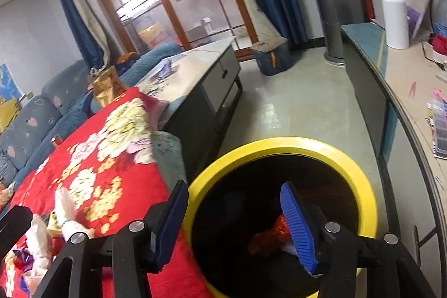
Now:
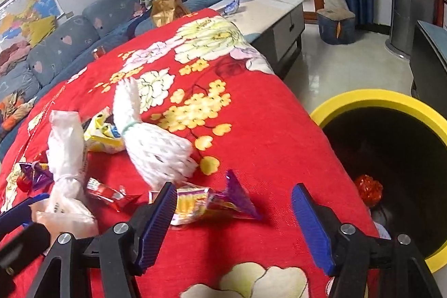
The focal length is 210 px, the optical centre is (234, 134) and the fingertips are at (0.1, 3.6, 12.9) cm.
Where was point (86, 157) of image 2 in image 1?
[50, 242]
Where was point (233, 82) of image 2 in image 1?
[124, 177]
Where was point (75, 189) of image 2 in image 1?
[45, 263]
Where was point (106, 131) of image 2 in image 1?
[57, 225]
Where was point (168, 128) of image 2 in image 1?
[90, 219]
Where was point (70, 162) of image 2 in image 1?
[40, 247]
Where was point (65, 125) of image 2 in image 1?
[32, 223]
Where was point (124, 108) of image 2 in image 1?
[60, 211]
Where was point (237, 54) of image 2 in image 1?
[131, 148]
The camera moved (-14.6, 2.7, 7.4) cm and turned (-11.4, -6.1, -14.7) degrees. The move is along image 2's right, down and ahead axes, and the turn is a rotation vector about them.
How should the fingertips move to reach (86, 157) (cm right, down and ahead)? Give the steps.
In image 1: (50, 242)
Lens distortion: too large to triangulate
Depth by eye ≈ 18.6 cm
Right of the camera ≈ -16.2 cm
Down from the camera ≈ 2.6 cm
From the fingertips = (right, down, depth) − fingertips = (-16.2, 2.6, 18.6) − (0.1, 3.6, 12.9) = (-16.3, -1.0, 5.7) cm
Between the fingers? no
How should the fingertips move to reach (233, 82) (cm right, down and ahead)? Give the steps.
In image 1: (124, 177)
Lens distortion: too large to triangulate
Depth by eye ≈ 24.5 cm
Right of the camera = (x − centre x) × depth ÷ focal length = (233 − 234) × 24.5 ÷ 210 = -0.1 cm
Down from the camera = (y − centre y) × depth ÷ focal length = (82 − 134) × 24.5 ÷ 210 = -6.1 cm
From the fingertips = (right, down, depth) − fingertips = (-0.1, -6.1, 24.5) − (0.1, 3.6, 12.9) = (-0.2, -9.7, 11.6) cm
Between the fingers? no
